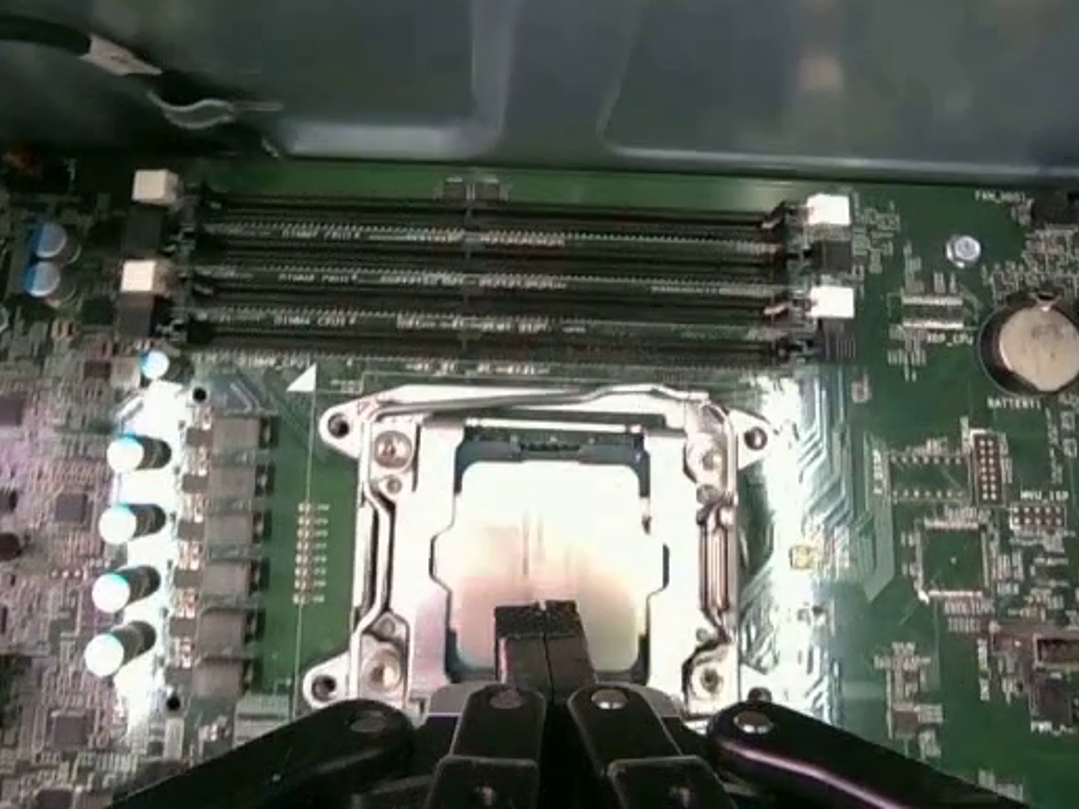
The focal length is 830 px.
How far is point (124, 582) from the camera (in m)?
0.17
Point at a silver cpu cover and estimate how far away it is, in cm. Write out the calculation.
Location: (408, 527)
Edges: (356, 548), (739, 548)
Size in pixels = 739 - 356 = 383 px
True size ≈ 8.3 cm
Distance from the camera = focal length * true size / size in pixels = 830 * 8.3 / 383 = 18.0 cm
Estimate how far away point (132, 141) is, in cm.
19.1
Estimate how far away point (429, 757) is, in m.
0.10
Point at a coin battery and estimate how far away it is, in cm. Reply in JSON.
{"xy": [1038, 345], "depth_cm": 18.9}
